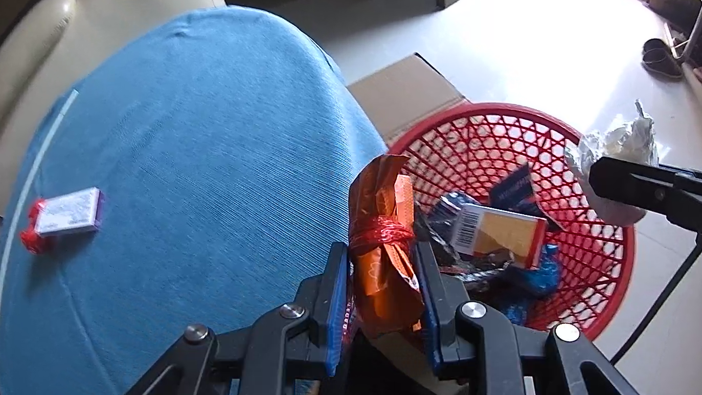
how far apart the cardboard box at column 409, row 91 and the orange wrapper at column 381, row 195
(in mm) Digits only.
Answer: 388
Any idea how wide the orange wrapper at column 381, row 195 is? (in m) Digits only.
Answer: 0.023
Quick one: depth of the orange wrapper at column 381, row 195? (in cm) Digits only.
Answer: 11.6
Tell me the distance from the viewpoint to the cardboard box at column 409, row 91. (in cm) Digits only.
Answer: 47.6
